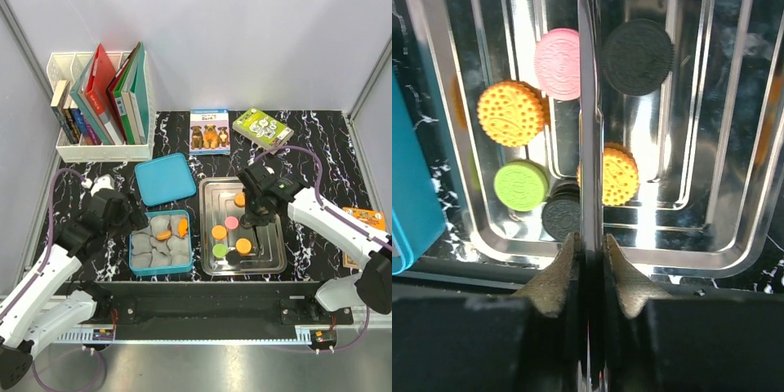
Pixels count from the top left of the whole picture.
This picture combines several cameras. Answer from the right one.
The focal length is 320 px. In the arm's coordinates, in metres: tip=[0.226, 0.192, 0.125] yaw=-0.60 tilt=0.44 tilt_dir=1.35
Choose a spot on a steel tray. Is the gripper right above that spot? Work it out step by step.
Steel tray: pixel (716, 122)
Where the gripper would land: (617, 165)
Error right in the picture ≈ 0.068 m
Error up in the picture ≈ 0.031 m
Picture right, in the arm's axes = (cos(yaw), sin(yaw)) = (cos(-0.60), sin(-0.60)) = (0.825, -0.565)
Picture up, in the arm's axes = (-sin(yaw), cos(yaw)) = (0.565, 0.825)
Move = error right × picture right + error up × picture up = 0.068 × (0.825, -0.565) + 0.031 × (0.565, 0.825) = (0.074, -0.013) m
New position = tip + move = (0.226, 0.192) + (0.074, -0.013) = (0.300, 0.179) m
Length of the move = √(0.074² + (-0.013)²) = 0.075 m
Lined up (within 0.02 m)? 0.075 ≥ 0.02, so no
